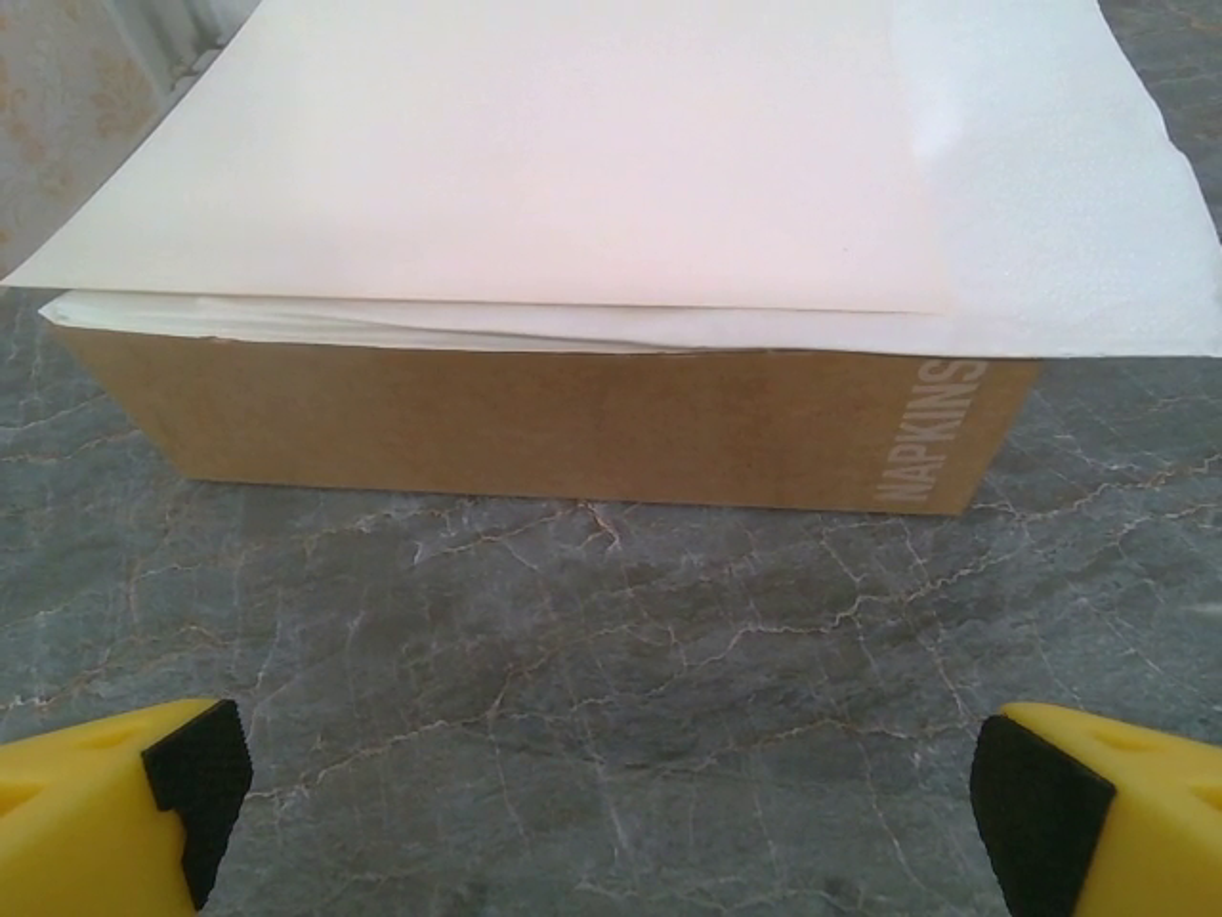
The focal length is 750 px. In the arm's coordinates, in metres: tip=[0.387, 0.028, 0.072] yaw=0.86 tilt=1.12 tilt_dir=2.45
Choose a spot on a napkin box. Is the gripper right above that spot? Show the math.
Napkin box: at (556, 409)
Going straight down, the gripper lands at: (631, 845)
Offset right in the image ≈ -0.013 m
Offset up in the image ≈ 0.076 m
Image right, in the arm's axes = (cos(yaw), sin(yaw)) = (cos(0.86), sin(0.86)) = (0.652, 0.758)
Image up, in the arm's axes = (-sin(yaw), cos(yaw)) = (-0.758, 0.652)
Move = offset right × image right + offset up × image up = -0.013 × (0.652, 0.758) + 0.076 × (-0.758, 0.652) = (-0.066, 0.040) m
Goal = tip + move = (0.387, 0.028) + (-0.066, 0.040) = (0.321, 0.068) m
Length of the move = √((-0.066)² + 0.040²) = 0.077 m
Lined up (within 0.02 m)? 0.077 ≥ 0.02, so no
